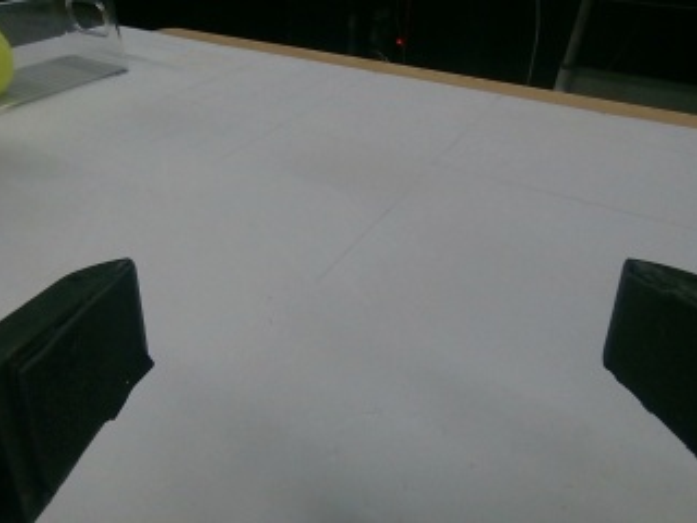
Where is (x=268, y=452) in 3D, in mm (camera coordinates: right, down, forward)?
(-25, 59, 144)

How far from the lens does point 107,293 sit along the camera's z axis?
0.076 m

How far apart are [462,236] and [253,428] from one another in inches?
5.46

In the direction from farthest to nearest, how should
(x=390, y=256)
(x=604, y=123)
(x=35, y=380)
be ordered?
(x=604, y=123), (x=390, y=256), (x=35, y=380)

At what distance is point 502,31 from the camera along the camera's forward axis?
4.821 feet

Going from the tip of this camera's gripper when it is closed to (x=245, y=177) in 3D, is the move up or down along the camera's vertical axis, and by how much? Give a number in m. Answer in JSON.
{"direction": "up", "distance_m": 0.059}

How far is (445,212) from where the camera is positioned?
0.254 meters

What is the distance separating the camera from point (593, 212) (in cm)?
25.6

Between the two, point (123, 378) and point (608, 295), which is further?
point (608, 295)

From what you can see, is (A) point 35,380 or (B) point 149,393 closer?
(A) point 35,380

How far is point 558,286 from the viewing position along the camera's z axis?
208 mm

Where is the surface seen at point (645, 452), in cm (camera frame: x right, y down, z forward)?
(9.2, 5.9, 14.8)

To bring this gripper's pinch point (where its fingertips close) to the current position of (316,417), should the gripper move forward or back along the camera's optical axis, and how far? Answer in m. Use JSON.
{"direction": "forward", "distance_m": 0.042}

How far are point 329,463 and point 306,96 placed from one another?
12.44 inches

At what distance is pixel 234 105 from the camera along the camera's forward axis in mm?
372

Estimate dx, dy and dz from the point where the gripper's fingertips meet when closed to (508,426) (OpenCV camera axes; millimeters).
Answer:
(46, 45, 41)

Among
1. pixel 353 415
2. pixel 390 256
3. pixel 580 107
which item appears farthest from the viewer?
pixel 580 107

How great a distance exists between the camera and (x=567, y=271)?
0.710 feet

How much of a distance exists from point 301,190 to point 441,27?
1.572 m

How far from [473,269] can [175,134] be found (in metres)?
0.230

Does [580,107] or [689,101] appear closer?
[580,107]

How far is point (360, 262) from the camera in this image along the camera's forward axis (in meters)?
0.219

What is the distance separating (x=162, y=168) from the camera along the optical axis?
0.944 ft

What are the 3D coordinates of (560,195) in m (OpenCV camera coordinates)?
(0.119, -0.037, 0.269)

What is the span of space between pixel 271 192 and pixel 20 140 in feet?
0.639

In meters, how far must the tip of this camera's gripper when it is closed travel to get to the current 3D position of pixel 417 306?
0.087

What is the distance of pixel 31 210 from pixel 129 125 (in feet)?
0.387
